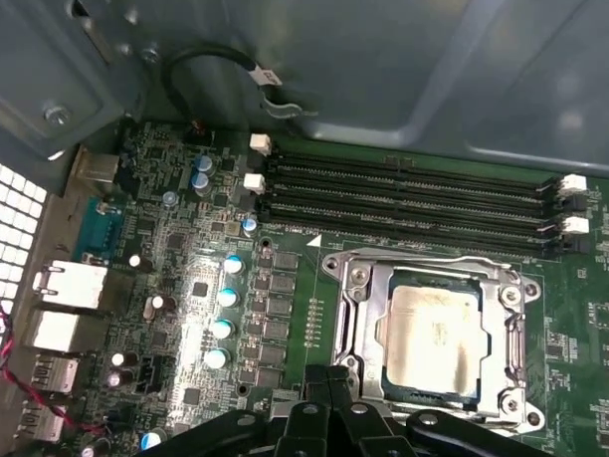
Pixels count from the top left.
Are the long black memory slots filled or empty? The memory slots look empty.
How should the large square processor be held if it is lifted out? Gently, by its edges.
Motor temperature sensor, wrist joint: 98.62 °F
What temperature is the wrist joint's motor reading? 98.62 °F
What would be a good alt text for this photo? A robot gripper reaches over a green circuit board inside a metal computer case.
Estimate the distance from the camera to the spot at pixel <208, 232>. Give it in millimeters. 189 mm
